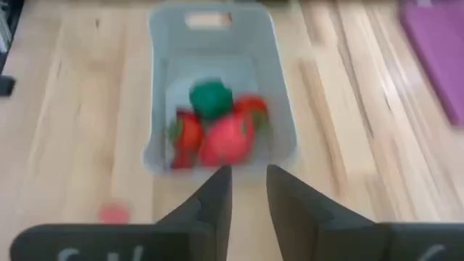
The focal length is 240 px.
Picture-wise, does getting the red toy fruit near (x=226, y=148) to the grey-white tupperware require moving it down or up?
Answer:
up
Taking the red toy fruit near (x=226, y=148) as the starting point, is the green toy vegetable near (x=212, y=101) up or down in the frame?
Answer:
up
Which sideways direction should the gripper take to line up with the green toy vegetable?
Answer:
left
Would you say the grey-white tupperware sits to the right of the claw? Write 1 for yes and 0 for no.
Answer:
0
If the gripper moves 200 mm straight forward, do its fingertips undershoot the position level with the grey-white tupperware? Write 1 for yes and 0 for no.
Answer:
1
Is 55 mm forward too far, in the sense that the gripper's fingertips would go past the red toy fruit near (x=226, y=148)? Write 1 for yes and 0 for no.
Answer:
0
